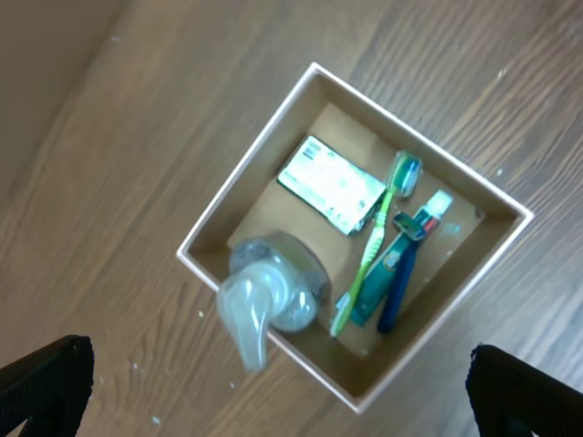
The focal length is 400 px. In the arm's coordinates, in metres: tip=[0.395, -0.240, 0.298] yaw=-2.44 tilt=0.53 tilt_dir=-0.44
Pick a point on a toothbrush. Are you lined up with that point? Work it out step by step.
Toothbrush: at (405, 169)
Going straight down, the gripper lands at: (350, 260)
Error right in the picture ~ 0.048 m
Error up in the picture ~ 0.083 m
Picture right, in the arm's axes = (cos(yaw), sin(yaw)) = (cos(-2.44), sin(-2.44)) = (-0.764, -0.645)
Picture up, in the arm's axes = (-sin(yaw), cos(yaw)) = (0.645, -0.764)
Move = error right * picture right + error up * picture up = 0.048 * (-0.764, -0.645) + 0.083 * (0.645, -0.764) = (0.017, -0.094) m
Goal = tip + move = (0.395, -0.240) + (0.017, -0.094) = (0.412, -0.334) m
Length of the move = sqrt(0.017**2 + (-0.094)**2) = 0.096 m
Lined up (within 0.02 m)? 0.096 >= 0.02, so no
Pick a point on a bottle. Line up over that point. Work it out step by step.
Bottle: at (275, 285)
Going straight down, the gripper lands at: (350, 260)
Error right in the picture ~ -0.043 m
Error up in the picture ~ -0.008 m
Picture right, in the arm's axes = (cos(yaw), sin(yaw)) = (cos(-2.44), sin(-2.44)) = (-0.764, -0.645)
Picture up, in the arm's axes = (-sin(yaw), cos(yaw)) = (0.645, -0.764)
Move = error right * picture right + error up * picture up = -0.043 * (-0.764, -0.645) + (-0.008) * (0.645, -0.764) = (0.028, 0.034) m
Goal = tip + move = (0.395, -0.240) + (0.028, 0.034) = (0.423, -0.206) m
Length of the move = sqrt(0.028**2 + 0.034**2) = 0.044 m
Lined up to begin with (within 0.02 m)? 0.044 >= 0.02, so no
